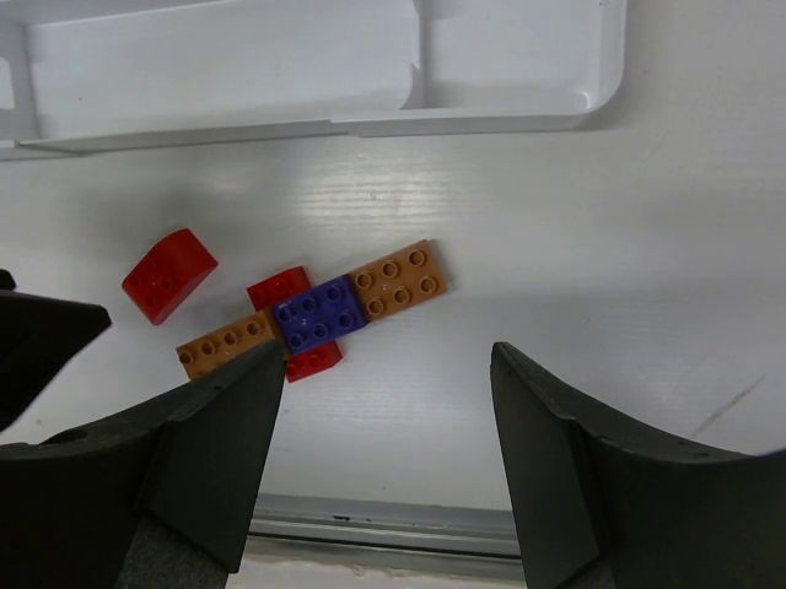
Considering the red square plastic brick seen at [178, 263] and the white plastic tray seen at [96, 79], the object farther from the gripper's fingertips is the white plastic tray.
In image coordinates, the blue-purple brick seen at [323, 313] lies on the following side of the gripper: left.
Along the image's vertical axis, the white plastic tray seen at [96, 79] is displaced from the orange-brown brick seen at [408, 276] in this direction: up.
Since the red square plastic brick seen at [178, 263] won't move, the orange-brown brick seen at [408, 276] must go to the left in the image to meet it.
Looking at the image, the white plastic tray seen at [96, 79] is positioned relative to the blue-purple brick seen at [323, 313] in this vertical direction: up.
